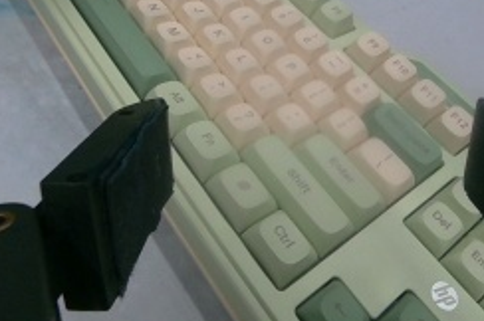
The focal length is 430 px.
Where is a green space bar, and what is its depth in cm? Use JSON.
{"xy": [135, 56], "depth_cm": 18.4}
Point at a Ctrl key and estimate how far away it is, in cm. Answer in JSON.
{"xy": [284, 252], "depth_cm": 14.4}
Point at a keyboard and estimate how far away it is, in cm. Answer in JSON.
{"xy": [354, 258], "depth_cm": 15.4}
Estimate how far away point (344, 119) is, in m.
0.188
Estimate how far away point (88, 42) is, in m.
0.191
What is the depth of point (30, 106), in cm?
18.7
